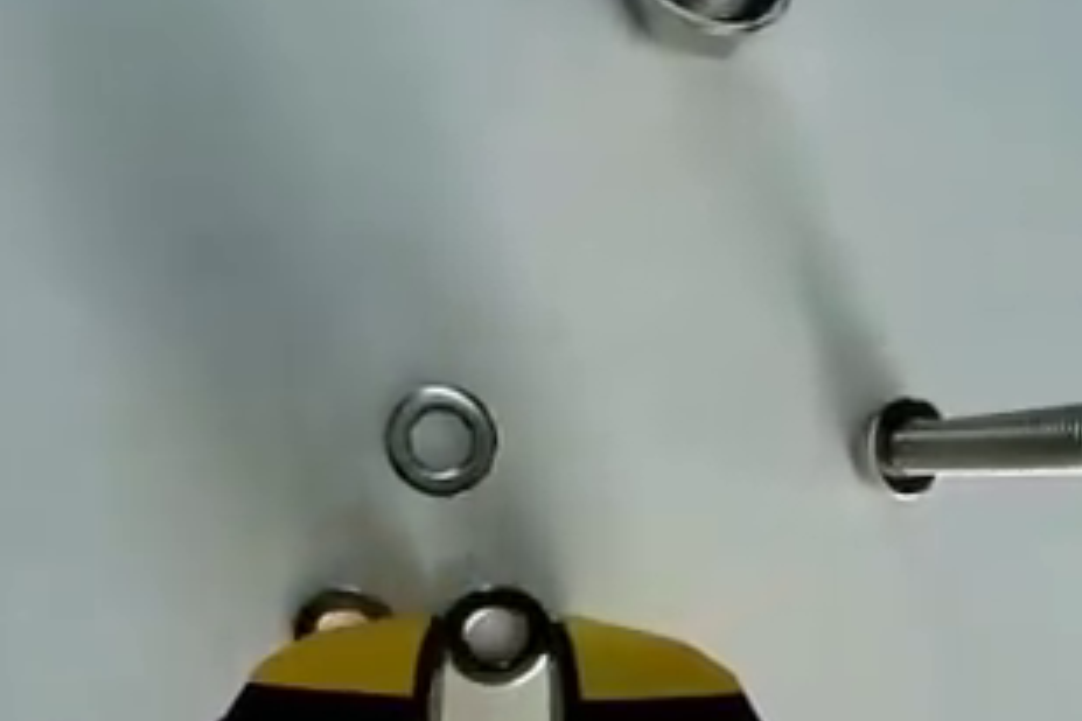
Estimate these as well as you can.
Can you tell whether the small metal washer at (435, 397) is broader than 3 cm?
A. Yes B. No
B
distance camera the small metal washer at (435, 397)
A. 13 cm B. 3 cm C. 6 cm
A
